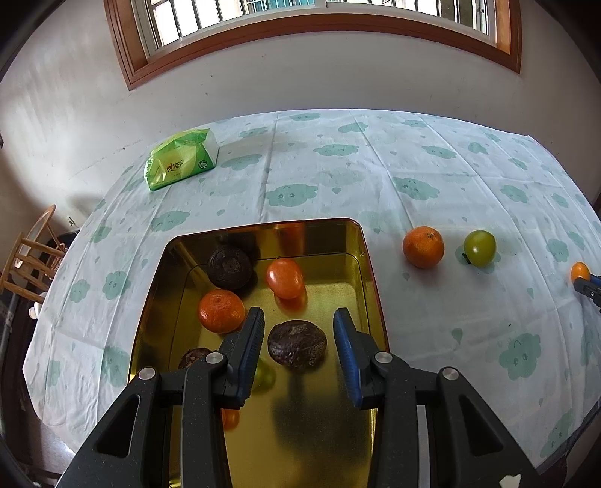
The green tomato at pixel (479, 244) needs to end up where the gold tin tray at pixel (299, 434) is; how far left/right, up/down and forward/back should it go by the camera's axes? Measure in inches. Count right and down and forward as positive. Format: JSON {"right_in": -6.7, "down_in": 5.5, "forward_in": -1.7}
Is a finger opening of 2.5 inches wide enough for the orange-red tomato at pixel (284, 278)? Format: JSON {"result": true}
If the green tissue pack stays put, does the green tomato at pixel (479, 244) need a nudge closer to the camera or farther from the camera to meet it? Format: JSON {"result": "farther"}
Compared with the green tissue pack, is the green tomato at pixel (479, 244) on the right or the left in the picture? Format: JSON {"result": "right"}
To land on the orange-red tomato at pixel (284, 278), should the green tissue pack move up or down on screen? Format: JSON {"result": "down"}
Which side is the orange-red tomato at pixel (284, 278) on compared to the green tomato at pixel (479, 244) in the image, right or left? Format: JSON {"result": "left"}
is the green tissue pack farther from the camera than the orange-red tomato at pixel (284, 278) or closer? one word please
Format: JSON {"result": "farther"}
